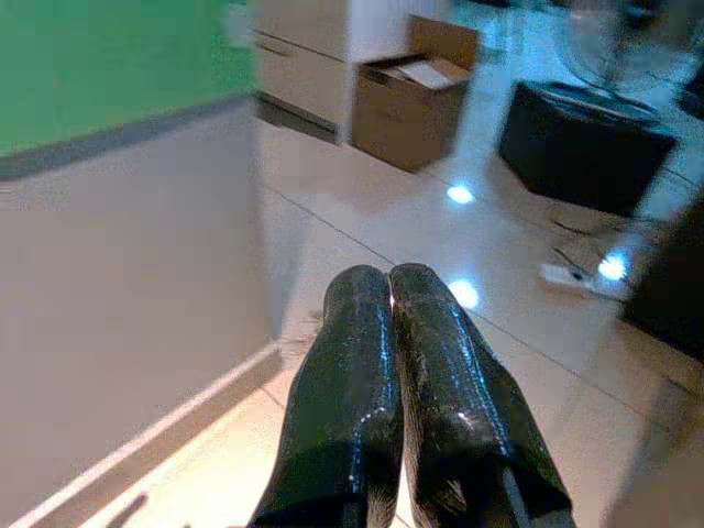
1. If I'm looking through this camera, how far away is pixel 79,173? A rough figure will do. Tell me briefly.
The depth is 50 cm.
2. Along the viewing direction, how far away is pixel 100,198? A rough figure will do. Tell me briefly.
It's roughly 54 cm from the lens.
3. Which one is less deep in the scene, pixel 353,352 or pixel 79,184? Tell me briefly.
Closer: pixel 353,352
4. Say how much deeper pixel 625,458 sits than pixel 24,201. A rough figure will do. Tell me briefly.
About 37 cm further away.
